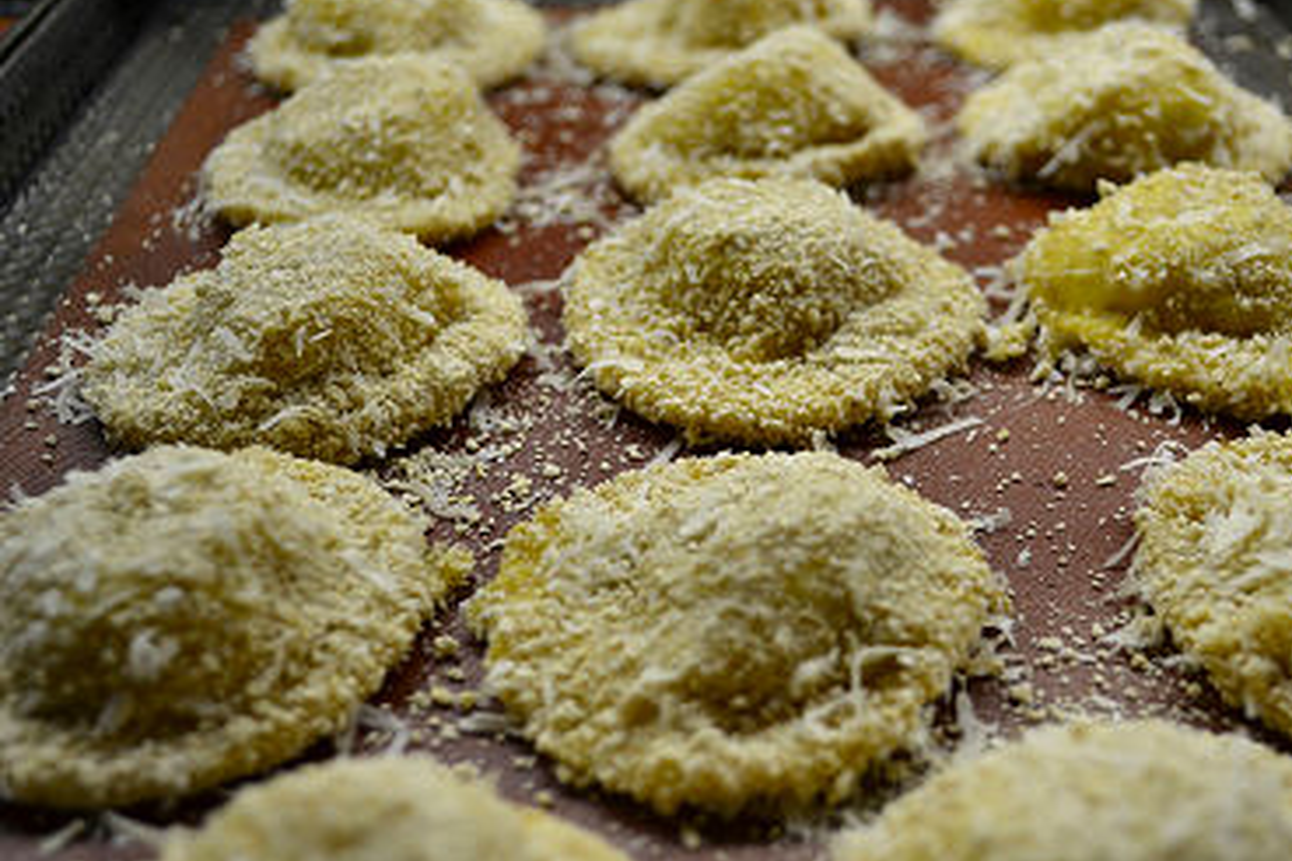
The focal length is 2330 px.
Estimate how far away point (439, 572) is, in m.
0.348
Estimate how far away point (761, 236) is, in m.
0.391
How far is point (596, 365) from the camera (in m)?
0.388
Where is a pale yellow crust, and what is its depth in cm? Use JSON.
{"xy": [733, 628], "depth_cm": 32.1}
